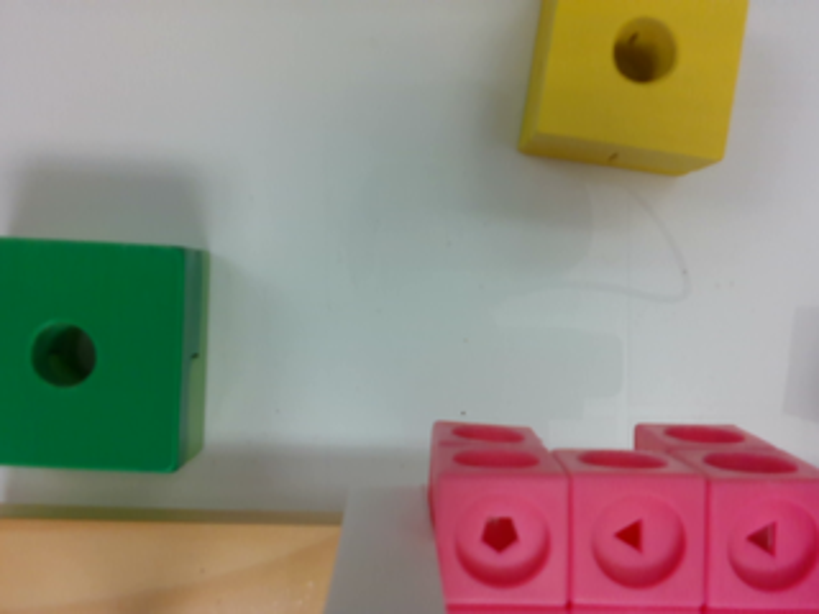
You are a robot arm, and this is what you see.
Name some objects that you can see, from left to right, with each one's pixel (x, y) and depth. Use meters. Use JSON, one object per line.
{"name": "green cube", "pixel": [103, 344], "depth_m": 0.199}
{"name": "light wooden strip", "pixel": [188, 561], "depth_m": 0.216}
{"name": "yellow cube", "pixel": [646, 85], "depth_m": 0.203}

